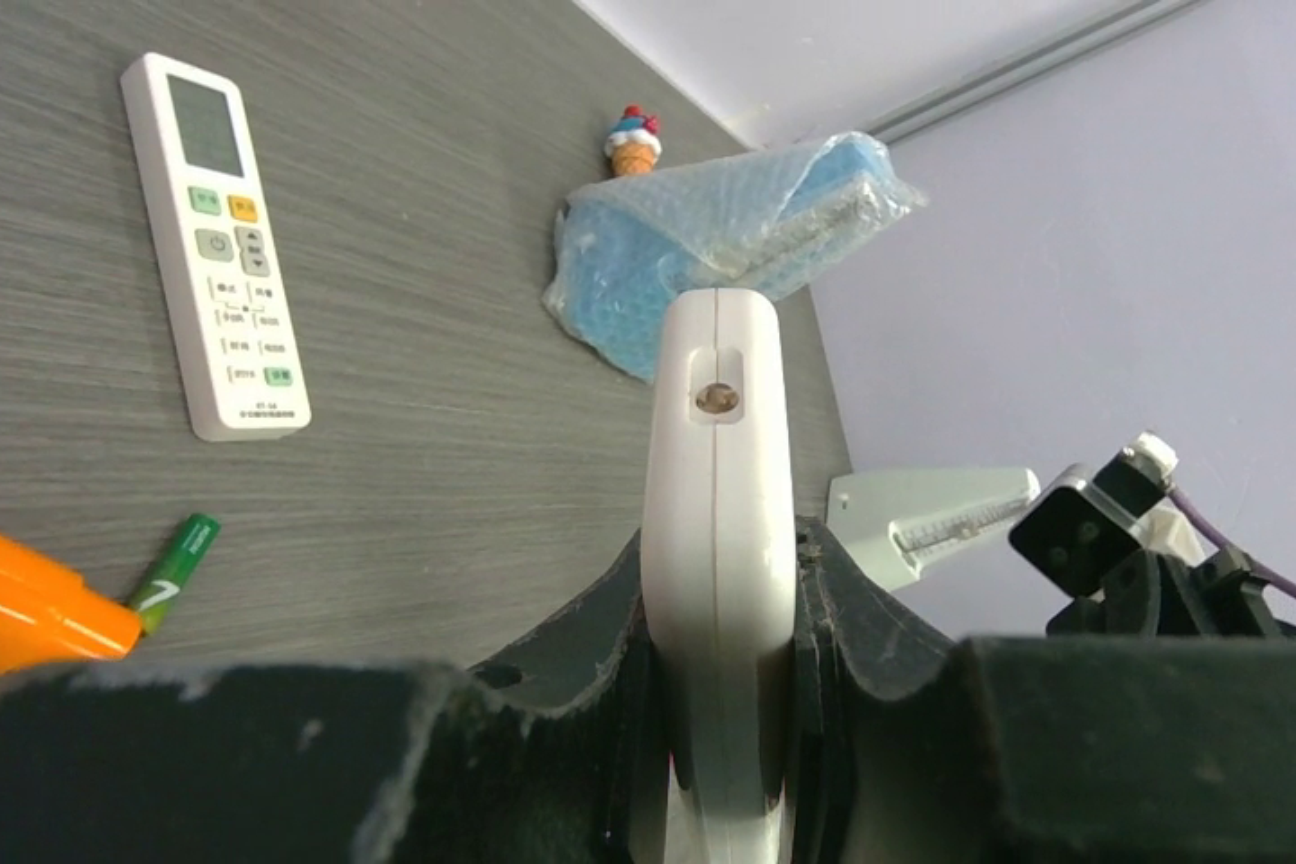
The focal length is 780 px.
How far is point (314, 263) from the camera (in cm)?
34.8
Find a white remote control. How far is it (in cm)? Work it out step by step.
Pixel: (211, 225)
Edge pixels: (176, 62), (255, 438)
Size in pixels = sqrt((255 - 176)**2 + (438 - 62)**2) = 384 px
Physical size ~ 15.1 cm
Depth = focal length * physical size / size in pixels = 780 * 15.1 / 384 = 30.7 cm
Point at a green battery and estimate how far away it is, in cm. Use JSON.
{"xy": [168, 575], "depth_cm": 25.5}
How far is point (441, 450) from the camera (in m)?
0.383
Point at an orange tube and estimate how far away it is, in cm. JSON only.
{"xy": [56, 621], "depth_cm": 21.3}
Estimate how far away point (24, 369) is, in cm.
24.4
